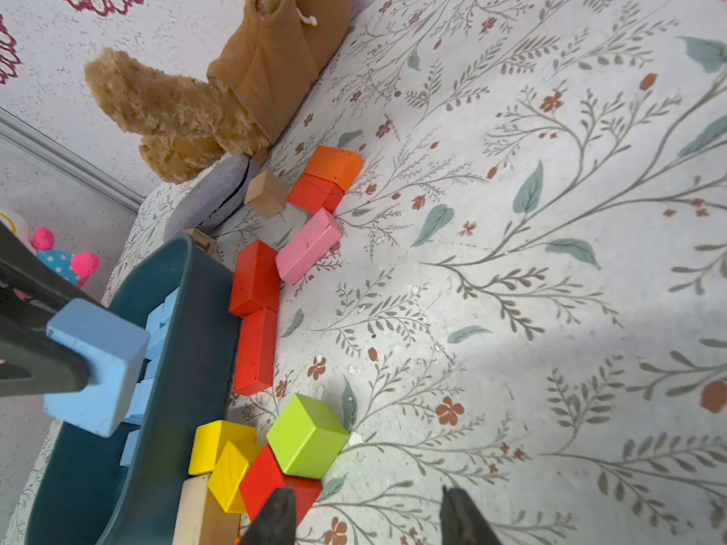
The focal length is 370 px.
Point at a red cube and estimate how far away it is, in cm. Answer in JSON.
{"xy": [255, 283], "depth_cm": 30.5}
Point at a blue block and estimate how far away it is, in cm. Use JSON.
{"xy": [85, 327], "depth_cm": 13.0}
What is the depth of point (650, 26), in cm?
20.6
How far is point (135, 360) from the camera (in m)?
0.14
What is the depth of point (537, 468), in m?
0.16
